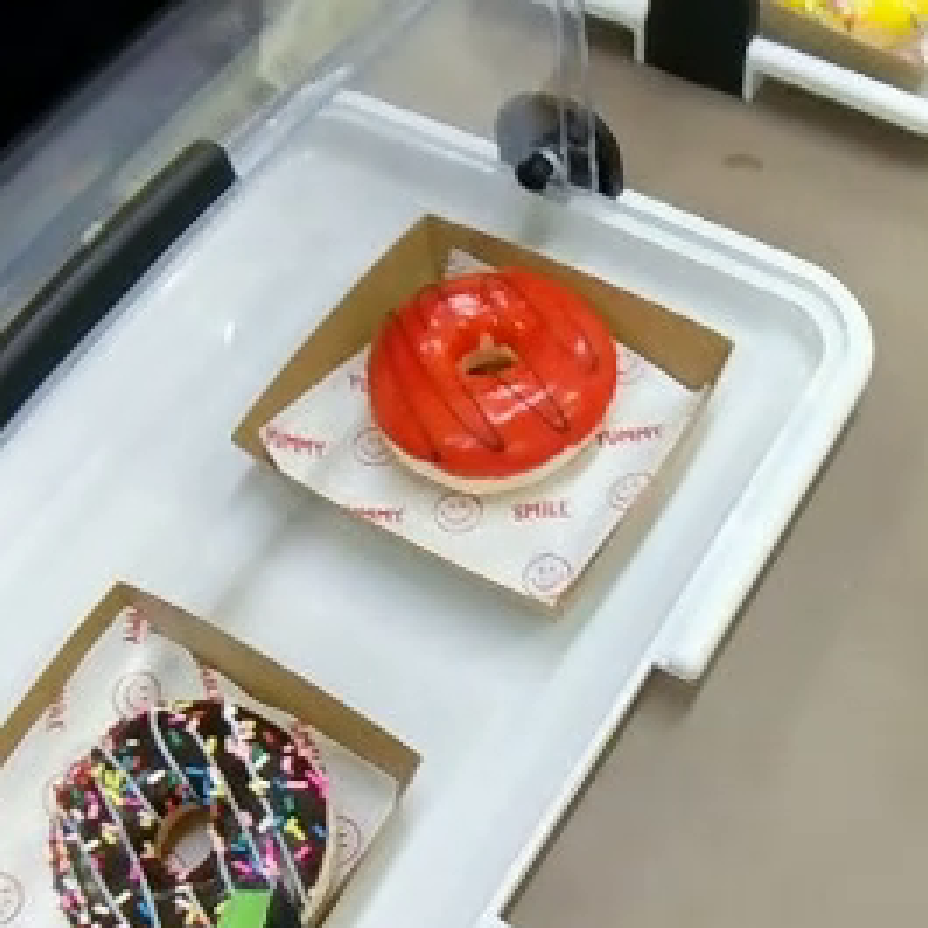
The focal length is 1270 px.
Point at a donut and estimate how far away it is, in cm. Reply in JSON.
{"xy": [495, 362], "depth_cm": 46.4}
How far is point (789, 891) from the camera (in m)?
0.398
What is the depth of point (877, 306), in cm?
52.2
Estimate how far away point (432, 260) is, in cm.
50.1
